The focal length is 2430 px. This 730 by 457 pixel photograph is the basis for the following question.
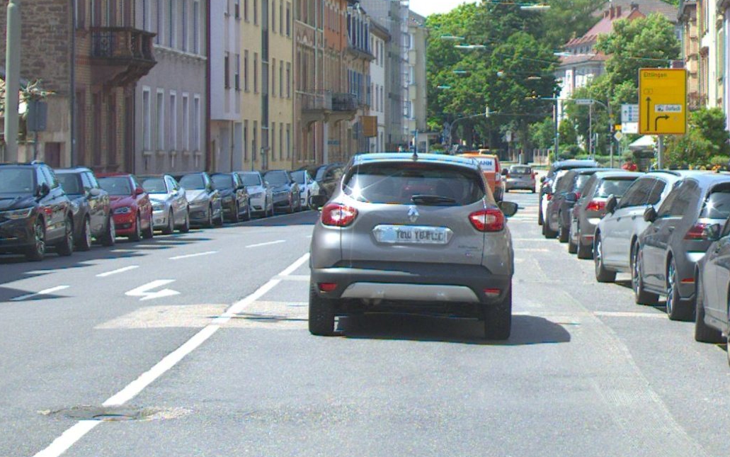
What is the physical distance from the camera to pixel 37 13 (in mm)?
56411

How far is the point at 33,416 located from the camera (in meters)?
13.8

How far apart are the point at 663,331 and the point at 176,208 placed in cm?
3499

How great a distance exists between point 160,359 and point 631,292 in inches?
401

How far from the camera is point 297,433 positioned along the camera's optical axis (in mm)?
13315

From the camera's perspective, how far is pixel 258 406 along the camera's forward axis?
14.5 m

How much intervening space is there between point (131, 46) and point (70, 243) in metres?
28.3

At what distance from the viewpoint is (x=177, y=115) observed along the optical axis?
3010 inches

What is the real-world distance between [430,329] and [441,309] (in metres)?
0.31

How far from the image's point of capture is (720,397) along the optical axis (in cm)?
1540

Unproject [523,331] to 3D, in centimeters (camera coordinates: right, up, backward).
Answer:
(134, -86, -2040)

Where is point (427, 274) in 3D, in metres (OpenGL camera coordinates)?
(0.51, -0.37, -19.88)

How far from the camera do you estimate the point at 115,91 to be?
223 ft

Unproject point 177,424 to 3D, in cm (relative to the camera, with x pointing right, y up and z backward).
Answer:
(-106, -109, -1369)

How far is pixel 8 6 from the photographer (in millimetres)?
64054

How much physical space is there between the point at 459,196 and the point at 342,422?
6.36 m

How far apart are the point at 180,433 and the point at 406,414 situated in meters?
1.63

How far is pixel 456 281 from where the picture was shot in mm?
19789
